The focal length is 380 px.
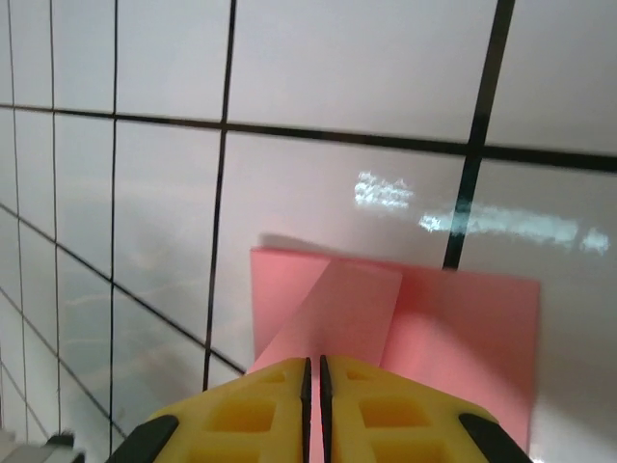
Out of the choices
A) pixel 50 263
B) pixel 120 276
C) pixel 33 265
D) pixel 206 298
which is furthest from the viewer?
pixel 33 265

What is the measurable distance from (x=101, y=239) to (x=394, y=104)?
21.1 cm

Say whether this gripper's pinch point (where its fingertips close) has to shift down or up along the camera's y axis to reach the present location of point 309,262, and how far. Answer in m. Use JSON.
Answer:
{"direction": "up", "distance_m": 0.025}

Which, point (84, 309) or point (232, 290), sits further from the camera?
point (84, 309)

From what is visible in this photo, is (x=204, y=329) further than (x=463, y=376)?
Yes

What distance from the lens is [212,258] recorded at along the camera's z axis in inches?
6.63

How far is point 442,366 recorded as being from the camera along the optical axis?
0.346 ft

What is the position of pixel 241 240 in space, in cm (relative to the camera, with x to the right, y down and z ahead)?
(-2.7, 0.2, 15.5)

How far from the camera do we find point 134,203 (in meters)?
0.210

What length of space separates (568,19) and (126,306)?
0.781 feet

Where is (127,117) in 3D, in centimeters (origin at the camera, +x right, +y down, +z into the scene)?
(-9.9, -6.5, 20.8)

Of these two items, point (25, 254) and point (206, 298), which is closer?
point (206, 298)

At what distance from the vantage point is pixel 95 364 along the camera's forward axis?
0.269 meters

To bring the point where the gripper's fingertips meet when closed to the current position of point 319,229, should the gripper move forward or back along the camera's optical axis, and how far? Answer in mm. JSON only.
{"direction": "forward", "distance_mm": 35}

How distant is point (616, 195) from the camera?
7.8 centimetres

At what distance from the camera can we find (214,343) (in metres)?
0.174

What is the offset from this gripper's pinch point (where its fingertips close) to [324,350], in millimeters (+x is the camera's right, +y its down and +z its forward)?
(3, 0, 22)

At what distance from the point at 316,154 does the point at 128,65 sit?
0.139 metres

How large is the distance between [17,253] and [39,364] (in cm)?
11.1

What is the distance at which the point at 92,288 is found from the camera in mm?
261

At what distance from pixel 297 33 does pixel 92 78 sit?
0.558ft

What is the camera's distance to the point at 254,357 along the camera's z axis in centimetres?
15.6

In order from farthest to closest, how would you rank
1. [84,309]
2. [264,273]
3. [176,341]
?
1. [84,309]
2. [176,341]
3. [264,273]

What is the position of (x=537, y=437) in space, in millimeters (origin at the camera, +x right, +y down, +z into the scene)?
(56, 49, 91)

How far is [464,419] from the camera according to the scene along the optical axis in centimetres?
6.1

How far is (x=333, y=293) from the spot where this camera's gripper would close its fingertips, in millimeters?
33

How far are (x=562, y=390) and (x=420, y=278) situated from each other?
4.1 cm
